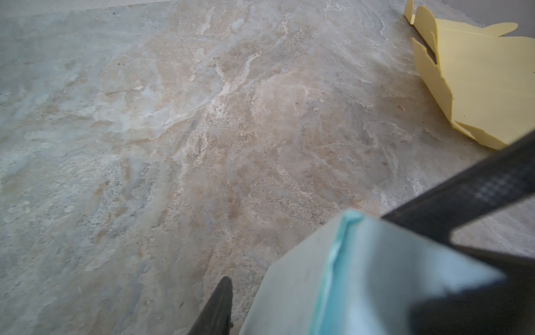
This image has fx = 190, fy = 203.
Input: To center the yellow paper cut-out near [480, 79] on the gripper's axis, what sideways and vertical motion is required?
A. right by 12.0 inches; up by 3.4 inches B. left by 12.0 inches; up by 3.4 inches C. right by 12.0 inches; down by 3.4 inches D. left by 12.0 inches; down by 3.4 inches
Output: A.
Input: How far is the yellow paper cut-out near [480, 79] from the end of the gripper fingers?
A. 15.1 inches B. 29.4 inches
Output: A.
